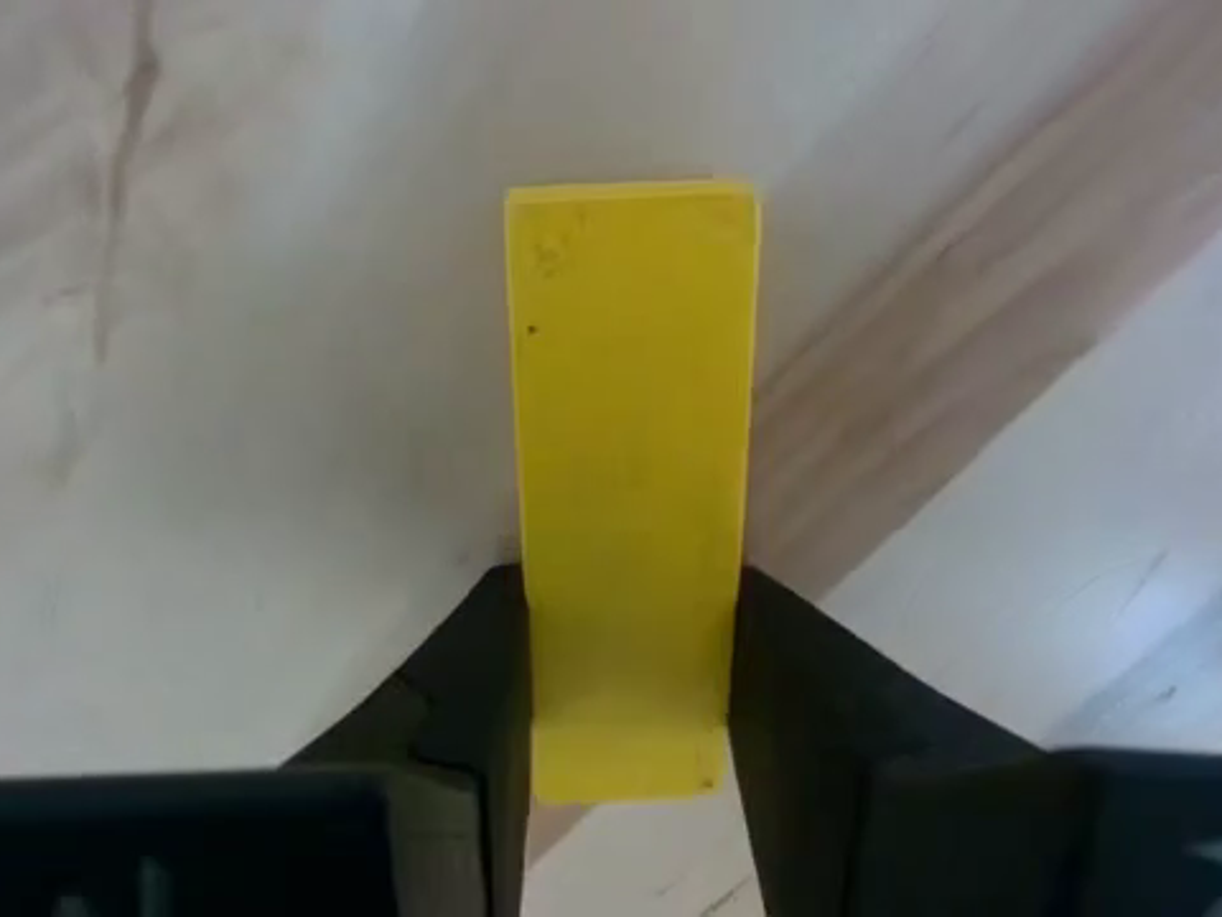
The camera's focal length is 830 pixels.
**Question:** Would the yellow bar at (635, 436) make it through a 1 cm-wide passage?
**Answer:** Nope.

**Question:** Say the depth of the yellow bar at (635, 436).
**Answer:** 8.6 cm.

